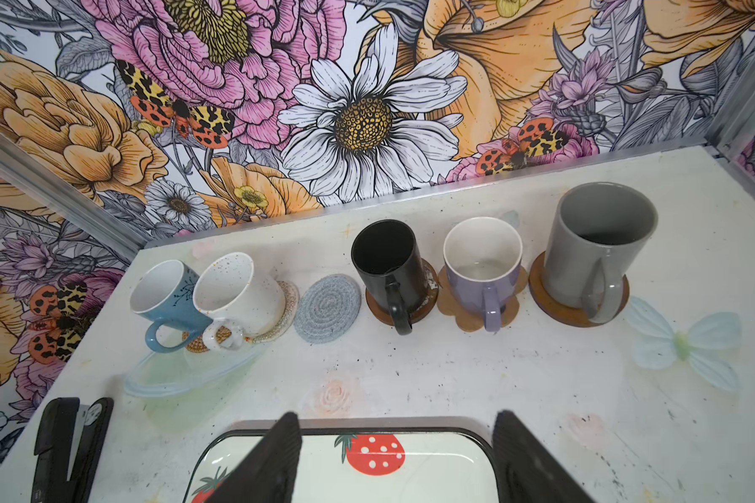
Input: Lateral offset, tool tip to the black cup @ (386, 259)?
Output: Left by 1.0 centimetres
Input: Lateral offset, tool tip to the lavender cup @ (482, 244)?
Output: Right by 11.6 centimetres
Input: Lateral offset, tool tip to the grey cup @ (605, 219)?
Output: Right by 23.2 centimetres
Input: Lateral offset, tool tip to the grey-blue coaster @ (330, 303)?
Output: Left by 9.8 centimetres
Input: Robot, how far forward along the gripper's axis is the grey cup @ (605, 219) from your fingertips?
Output: 23.3 centimetres
Input: gripper pushed 50 centimetres where it points... still short of the grey-blue coaster?
Output: Nope
